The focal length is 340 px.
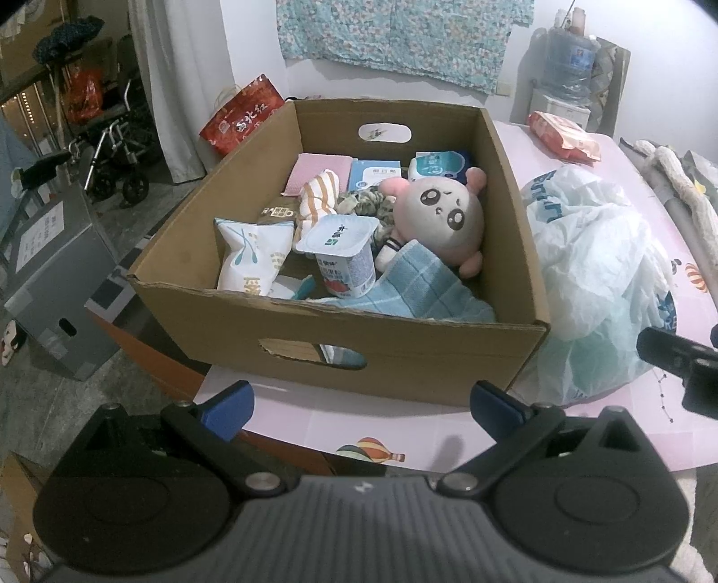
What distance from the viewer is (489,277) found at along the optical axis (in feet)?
0.93

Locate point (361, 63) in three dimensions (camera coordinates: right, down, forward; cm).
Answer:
(-0.4, -129.8, 145.8)

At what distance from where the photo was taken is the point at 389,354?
8.38 inches

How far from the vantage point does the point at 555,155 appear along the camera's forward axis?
0.54 metres

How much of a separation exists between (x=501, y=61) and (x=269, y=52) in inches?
48.20

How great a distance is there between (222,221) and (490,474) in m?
0.32

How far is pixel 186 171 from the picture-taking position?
4.545 ft

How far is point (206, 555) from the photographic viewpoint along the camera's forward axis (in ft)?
0.12

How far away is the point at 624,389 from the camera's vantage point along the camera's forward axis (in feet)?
0.80

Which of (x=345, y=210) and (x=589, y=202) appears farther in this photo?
(x=345, y=210)

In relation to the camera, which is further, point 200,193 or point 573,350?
point 200,193

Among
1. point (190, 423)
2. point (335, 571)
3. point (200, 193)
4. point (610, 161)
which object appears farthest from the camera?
point (610, 161)

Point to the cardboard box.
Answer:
(359,354)

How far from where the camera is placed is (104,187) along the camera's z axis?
138.0 centimetres

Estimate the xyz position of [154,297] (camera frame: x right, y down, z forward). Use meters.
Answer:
(-0.159, -0.006, 0.220)

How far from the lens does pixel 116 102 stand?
1133 millimetres

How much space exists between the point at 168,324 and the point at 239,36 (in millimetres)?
1522

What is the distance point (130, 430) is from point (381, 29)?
1919mm
